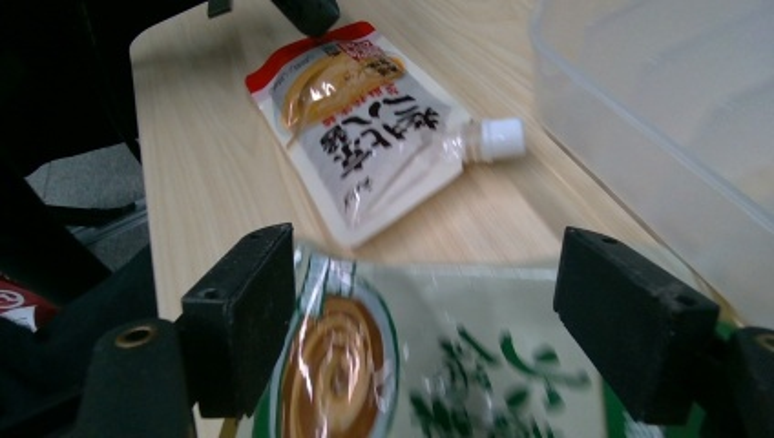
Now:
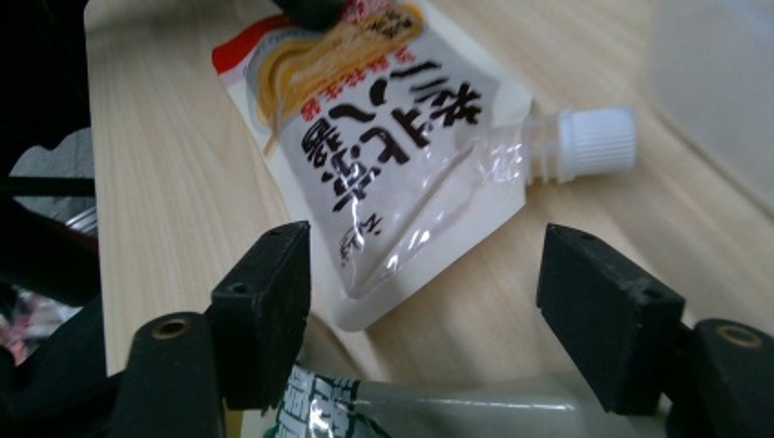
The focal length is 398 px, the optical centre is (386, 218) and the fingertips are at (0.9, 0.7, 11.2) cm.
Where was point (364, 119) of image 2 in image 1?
[363, 123]
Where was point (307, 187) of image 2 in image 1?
[321, 166]
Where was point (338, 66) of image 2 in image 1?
[350, 97]
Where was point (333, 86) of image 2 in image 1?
[346, 108]
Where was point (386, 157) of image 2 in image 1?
[376, 144]
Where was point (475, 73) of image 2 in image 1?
[436, 102]
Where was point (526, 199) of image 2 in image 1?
[463, 171]
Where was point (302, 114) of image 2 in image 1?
[323, 123]
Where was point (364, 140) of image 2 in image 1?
[363, 135]
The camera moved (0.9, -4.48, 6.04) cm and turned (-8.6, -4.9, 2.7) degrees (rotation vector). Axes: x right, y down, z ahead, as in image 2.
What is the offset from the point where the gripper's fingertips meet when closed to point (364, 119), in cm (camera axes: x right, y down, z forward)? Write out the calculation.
Same point in image 1: (363, 123)
Lens distortion: small
With the camera's turn undone = (363, 123) rotated by (8.6, 4.9, -2.7) degrees = (391, 58)
Disparity in y = 58 - 119 = -61 px
Pixels from centre = 58 - 218 = -160 px
Depth = (focal length · move down - pixels from centre · move ahead) / disparity = (398 · (-4.48) - (-160) · 6.04) / (-61) = (-1783.04 - (-966.4)) / (-61) = -816.64 / (-61) = 13.4 cm
Right of the camera = (x - centre x) · depth / focal length = (364 - 386) · 13.4 / 398 = -0.7 cm
Down from the camera = (y - centre y) · depth / focal length = (119 - 218) · 13.4 / 398 = -3.3 cm
Offset = (right, down, depth) - fingertips = (-0.7, -3.3, 13.4) - (0.9, 0.7, 11.2) = (-1.6, -4.0, 2.2) cm
Would the fingertips close on that exact spot? no
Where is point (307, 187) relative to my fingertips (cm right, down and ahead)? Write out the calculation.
Same point in image 1: (321, 166)
Lens distortion: small
With the camera's turn undone = (321, 166) rotated by (8.6, 4.9, -2.7) degrees = (350, 107)
Disparity in y = 107 - 187 = -80 px
Pixels from centre = 107 - 218 = -111 px
Depth = (focal length · move down - pixels from centre · move ahead) / disparity = (398 · (-4.48) - (-111) · 6.04) / (-80) = (-1783.04 - (-670.44)) / (-80) = -1112.6 / (-80) = 13.9 cm
Right of the camera = (x - centre x) · depth / focal length = (307 - 386) · 13.9 / 398 = -2.8 cm
Down from the camera = (y - centre y) · depth / focal length = (187 - 218) · 13.9 / 398 = -1.1 cm
Offset = (right, down, depth) - fingertips = (-2.8, -1.1, 13.9) - (0.9, 0.7, 11.2) = (-3.7, -1.8, 2.7) cm
Would the fingertips close on that exact spot? no
